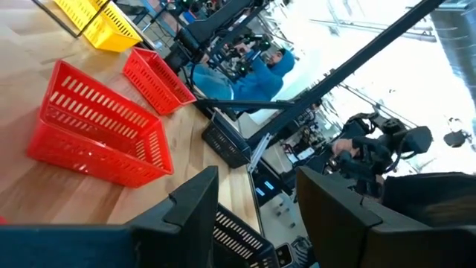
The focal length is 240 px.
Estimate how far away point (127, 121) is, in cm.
35.2
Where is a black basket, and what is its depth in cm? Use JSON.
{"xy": [222, 137], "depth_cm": 63.5}
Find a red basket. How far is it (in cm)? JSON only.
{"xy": [123, 133], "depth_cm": 35.9}
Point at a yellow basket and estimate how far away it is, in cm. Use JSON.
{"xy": [111, 34], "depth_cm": 46.6}
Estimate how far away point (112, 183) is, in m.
0.30
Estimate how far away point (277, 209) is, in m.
3.42
